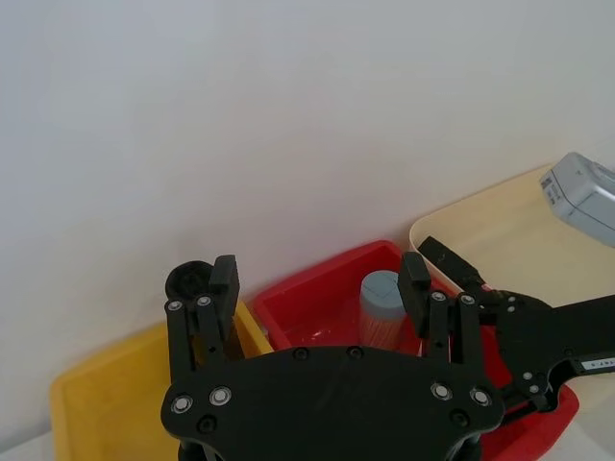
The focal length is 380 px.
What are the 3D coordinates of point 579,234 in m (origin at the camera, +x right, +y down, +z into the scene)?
(0.427, 0.006, 0.584)

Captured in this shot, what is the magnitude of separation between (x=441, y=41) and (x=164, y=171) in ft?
0.921

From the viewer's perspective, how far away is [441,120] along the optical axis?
41.6 centimetres

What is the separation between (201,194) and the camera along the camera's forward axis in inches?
12.29

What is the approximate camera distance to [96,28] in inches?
8.62

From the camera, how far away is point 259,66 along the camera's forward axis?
28.1 centimetres

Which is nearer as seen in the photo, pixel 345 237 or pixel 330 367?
pixel 330 367

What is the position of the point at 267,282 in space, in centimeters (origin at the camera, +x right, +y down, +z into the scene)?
(-4.2, 5.6, 40.9)

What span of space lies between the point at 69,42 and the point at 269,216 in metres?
0.203

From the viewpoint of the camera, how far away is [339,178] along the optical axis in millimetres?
384

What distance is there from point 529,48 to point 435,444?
0.474 meters

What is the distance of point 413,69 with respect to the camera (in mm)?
357

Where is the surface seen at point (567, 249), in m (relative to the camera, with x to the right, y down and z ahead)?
(0.390, 0.027, 0.559)

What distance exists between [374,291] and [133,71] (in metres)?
0.275

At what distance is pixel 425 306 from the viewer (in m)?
0.149

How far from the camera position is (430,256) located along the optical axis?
0.424m

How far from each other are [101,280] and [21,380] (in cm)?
12.3

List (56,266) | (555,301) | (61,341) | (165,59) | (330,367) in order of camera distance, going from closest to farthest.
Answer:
1. (330,367)
2. (165,59)
3. (56,266)
4. (61,341)
5. (555,301)

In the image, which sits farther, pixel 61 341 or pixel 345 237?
pixel 345 237

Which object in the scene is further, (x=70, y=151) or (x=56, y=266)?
(x=56, y=266)

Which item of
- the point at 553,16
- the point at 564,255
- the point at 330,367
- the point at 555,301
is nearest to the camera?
the point at 330,367

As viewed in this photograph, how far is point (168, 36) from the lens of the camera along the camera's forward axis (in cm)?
24.0
